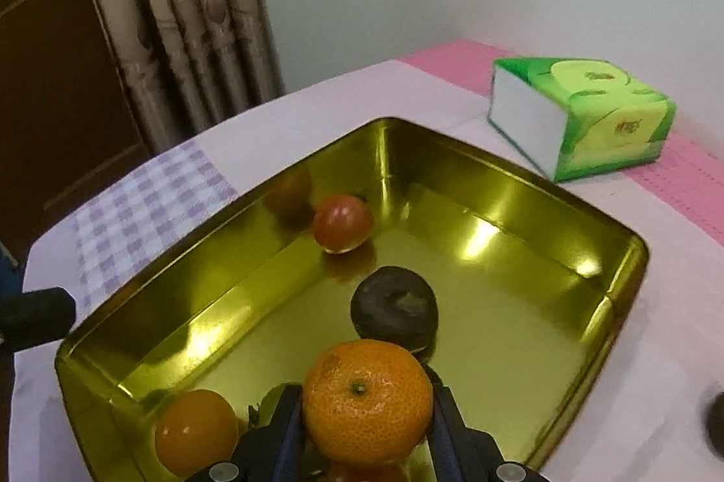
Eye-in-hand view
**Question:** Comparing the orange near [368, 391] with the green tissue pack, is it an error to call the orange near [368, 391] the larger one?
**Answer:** yes

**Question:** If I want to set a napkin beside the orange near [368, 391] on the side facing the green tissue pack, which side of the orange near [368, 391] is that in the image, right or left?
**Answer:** right

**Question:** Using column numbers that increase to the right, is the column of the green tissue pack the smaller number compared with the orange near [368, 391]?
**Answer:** no

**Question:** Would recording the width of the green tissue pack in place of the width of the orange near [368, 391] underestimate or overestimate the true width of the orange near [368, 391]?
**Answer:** overestimate

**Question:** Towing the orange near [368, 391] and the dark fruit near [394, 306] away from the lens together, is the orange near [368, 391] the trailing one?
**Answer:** yes

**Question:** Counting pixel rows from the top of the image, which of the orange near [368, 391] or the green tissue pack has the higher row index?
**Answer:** the orange

